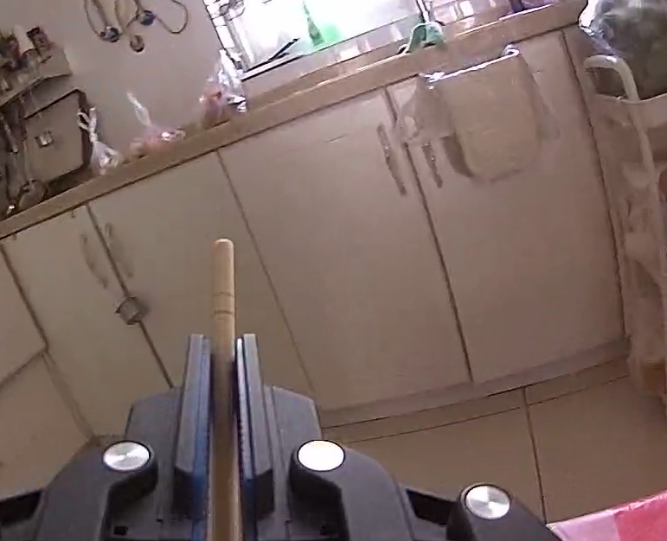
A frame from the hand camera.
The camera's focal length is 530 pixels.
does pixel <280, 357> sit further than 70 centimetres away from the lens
Yep.

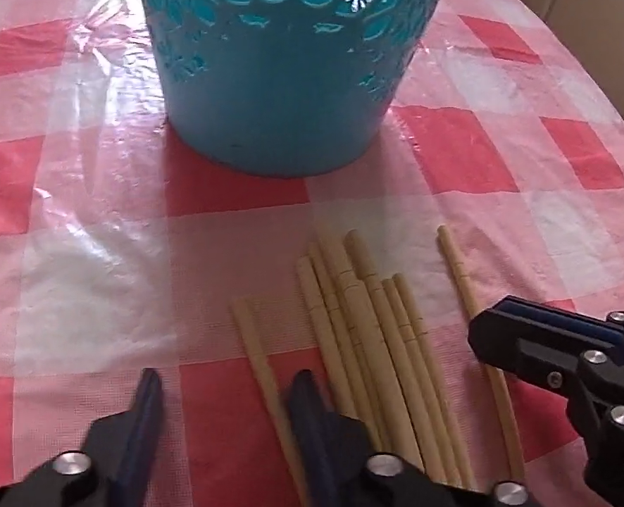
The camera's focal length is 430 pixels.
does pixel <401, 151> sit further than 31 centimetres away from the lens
Nope.

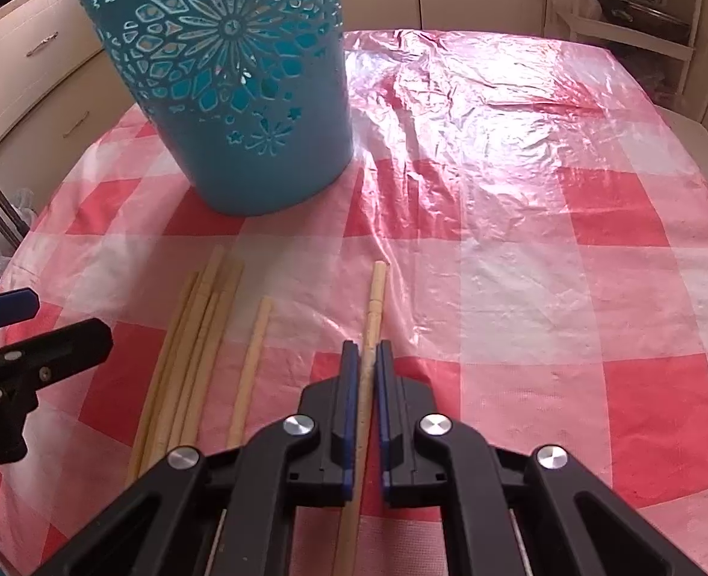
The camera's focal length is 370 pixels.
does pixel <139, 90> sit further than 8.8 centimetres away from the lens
Yep.

